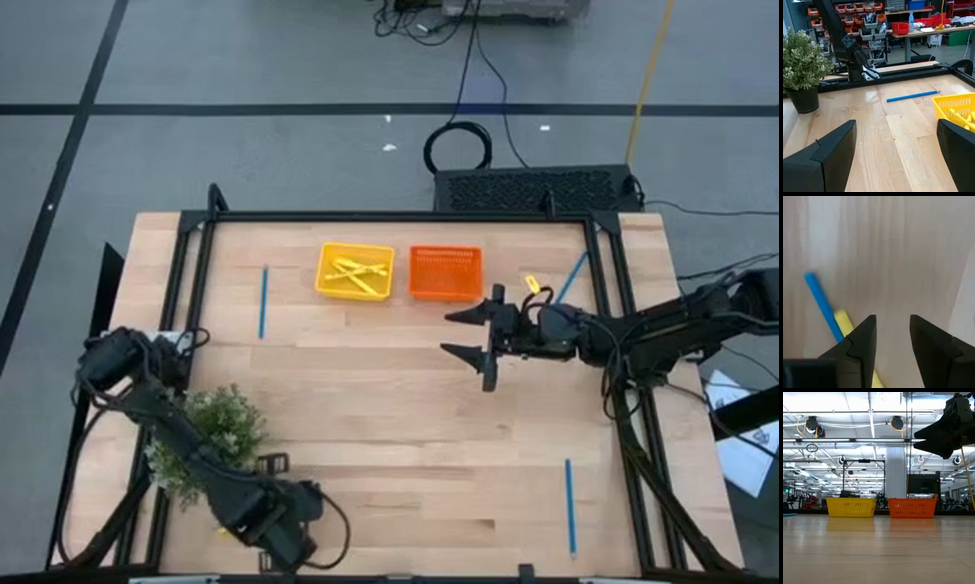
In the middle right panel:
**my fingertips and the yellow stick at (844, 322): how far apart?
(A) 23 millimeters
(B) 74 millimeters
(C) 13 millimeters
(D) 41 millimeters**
D

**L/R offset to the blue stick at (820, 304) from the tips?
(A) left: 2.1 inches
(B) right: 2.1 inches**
A

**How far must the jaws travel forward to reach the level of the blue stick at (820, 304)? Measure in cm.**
1.8 centimeters

